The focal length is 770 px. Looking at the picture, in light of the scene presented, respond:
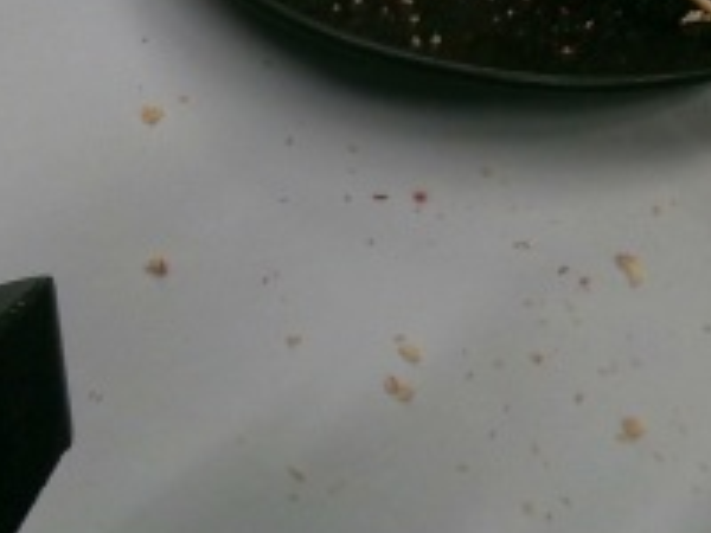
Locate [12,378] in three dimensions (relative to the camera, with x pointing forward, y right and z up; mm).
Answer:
(80, -36, -12)

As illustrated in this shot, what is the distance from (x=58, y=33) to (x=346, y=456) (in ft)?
0.428

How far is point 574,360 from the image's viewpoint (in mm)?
150

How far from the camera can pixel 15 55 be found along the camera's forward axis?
7.34 inches

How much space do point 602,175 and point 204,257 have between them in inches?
3.59

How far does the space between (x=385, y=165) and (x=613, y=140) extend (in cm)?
5.5

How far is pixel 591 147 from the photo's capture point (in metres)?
0.182

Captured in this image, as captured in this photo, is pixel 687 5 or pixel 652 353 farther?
pixel 687 5

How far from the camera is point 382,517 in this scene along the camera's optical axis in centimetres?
13.1

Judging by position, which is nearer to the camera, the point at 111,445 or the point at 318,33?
the point at 111,445

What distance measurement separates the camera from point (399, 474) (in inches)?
5.34

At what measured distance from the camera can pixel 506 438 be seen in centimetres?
14.1

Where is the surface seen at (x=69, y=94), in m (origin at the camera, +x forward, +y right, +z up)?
(0.180, -0.068, 0.041)

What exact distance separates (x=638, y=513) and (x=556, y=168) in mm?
78

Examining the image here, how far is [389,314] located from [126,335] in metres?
0.051

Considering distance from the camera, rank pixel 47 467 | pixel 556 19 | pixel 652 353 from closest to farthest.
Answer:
pixel 47 467
pixel 652 353
pixel 556 19

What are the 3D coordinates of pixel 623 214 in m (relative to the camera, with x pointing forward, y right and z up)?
(0.171, 0.059, 0.011)

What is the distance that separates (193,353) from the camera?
0.477 ft

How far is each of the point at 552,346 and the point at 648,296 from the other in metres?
0.025

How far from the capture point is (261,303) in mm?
153

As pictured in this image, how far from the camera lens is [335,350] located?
5.83 inches

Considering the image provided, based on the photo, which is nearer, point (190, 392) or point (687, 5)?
point (190, 392)

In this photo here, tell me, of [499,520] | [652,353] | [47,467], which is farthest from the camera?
[652,353]
